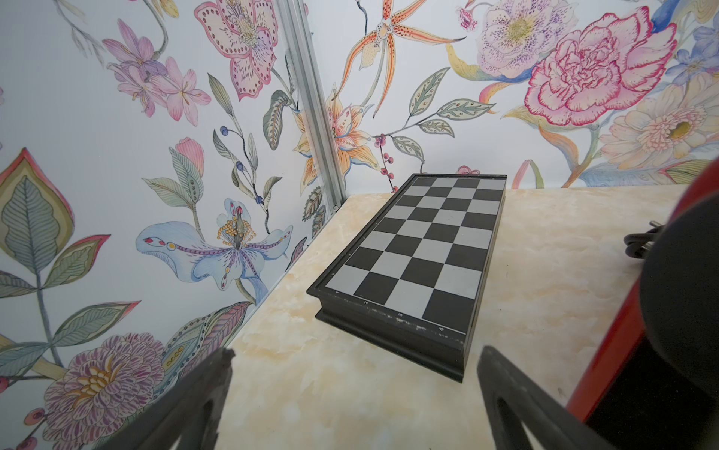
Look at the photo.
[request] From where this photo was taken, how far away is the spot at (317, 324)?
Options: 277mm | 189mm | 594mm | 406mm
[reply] 277mm
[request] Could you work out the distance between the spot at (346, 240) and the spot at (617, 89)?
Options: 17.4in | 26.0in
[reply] 17.4in
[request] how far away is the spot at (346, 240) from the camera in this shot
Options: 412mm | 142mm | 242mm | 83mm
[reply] 412mm
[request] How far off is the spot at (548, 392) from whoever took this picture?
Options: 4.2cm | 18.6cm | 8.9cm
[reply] 18.6cm
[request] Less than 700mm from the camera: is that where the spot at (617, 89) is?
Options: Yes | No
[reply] Yes
